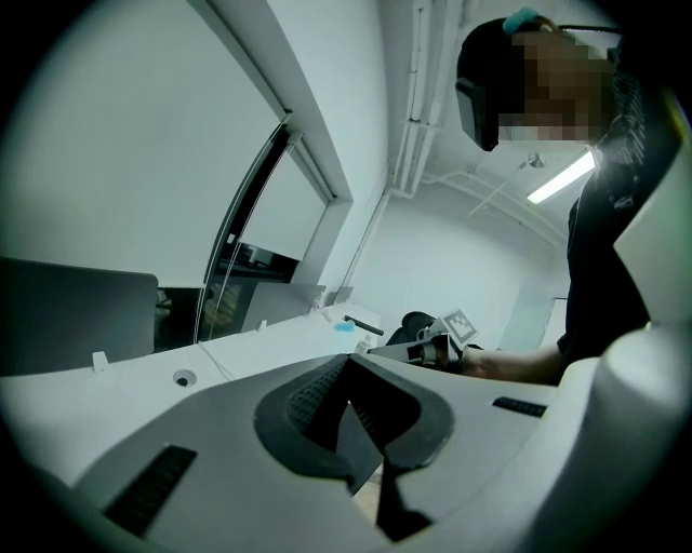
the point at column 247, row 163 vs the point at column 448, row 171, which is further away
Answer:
the point at column 448, row 171
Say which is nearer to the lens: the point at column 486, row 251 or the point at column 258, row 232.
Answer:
the point at column 258, row 232
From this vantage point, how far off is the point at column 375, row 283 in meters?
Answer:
2.22 meters
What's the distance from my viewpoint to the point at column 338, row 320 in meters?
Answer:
1.28 meters
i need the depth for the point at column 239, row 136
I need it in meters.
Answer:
0.37 meters
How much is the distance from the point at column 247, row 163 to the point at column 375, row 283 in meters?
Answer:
2.00 meters
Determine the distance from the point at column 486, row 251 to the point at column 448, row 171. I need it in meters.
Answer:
1.29 meters
